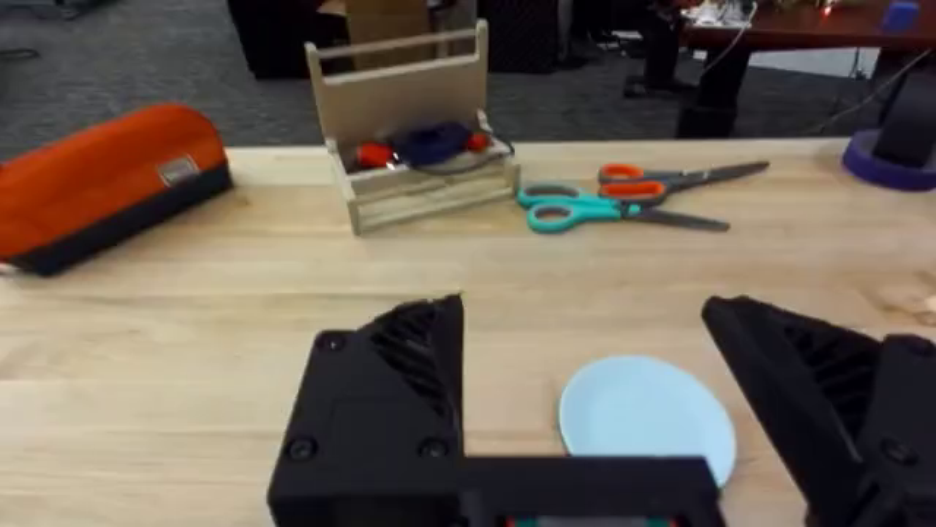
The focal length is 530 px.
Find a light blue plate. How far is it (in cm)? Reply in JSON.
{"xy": [638, 410], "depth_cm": 37.3}
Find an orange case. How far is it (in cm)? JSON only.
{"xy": [103, 183], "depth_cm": 51.3}
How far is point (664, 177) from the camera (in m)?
0.58
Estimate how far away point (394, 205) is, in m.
0.57
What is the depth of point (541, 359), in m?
0.41
